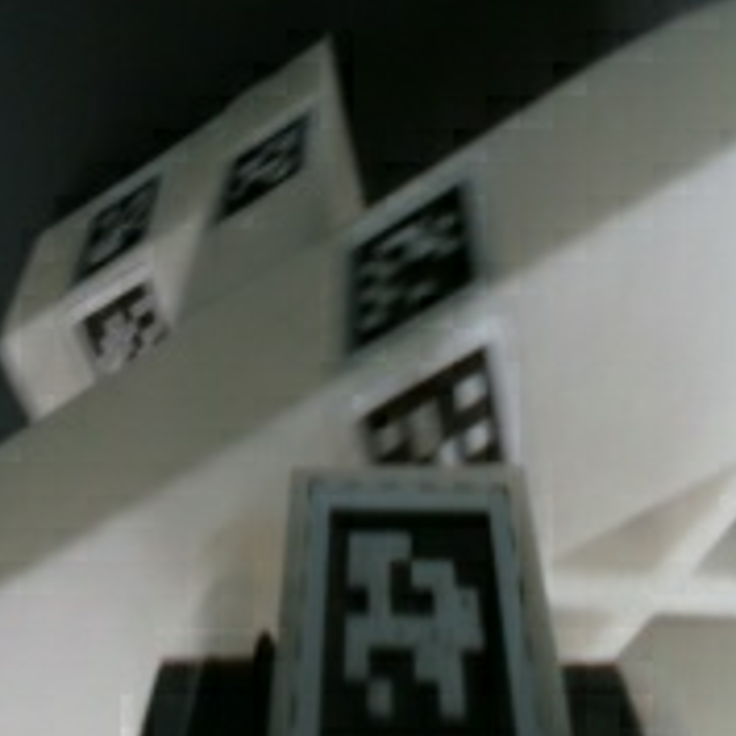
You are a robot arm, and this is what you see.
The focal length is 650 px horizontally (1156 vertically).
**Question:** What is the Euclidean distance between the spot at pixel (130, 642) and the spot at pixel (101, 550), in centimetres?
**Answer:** about 1.2 cm

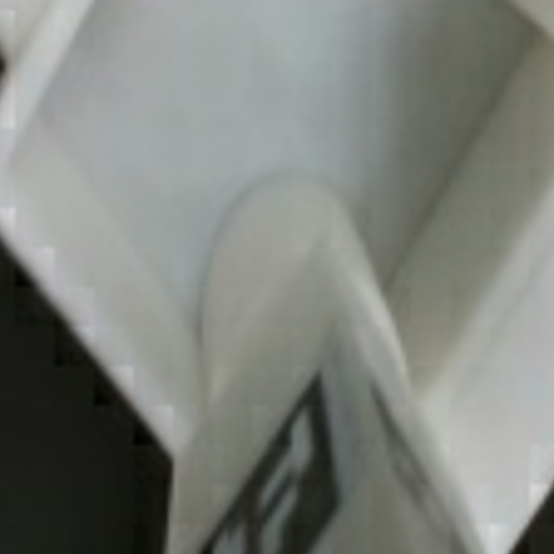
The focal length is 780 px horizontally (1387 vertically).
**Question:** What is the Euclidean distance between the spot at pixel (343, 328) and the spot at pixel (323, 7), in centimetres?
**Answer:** about 5.3 cm

